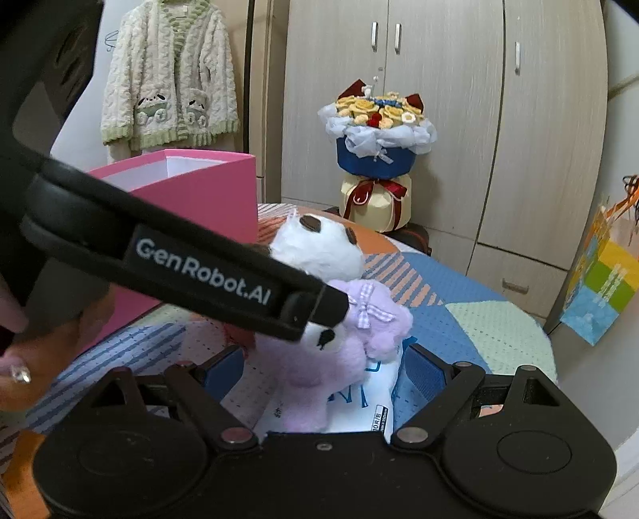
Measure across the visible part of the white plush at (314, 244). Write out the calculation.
True size ≈ 7.8 cm
Opposite edges: (280, 228), (364, 267)
Apparent size = sqrt((364 - 280)^2 + (267 - 228)^2) = 93 px
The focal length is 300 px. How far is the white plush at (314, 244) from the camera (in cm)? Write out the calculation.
Depth = focal length * true size / apparent size = 300 * 7.8 / 93 = 25.2 cm
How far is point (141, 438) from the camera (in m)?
0.049
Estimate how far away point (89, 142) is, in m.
1.043
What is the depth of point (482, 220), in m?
0.793
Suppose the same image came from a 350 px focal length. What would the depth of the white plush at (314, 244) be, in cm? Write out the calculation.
Depth = focal length * true size / apparent size = 350 * 7.8 / 93 = 29.4 cm
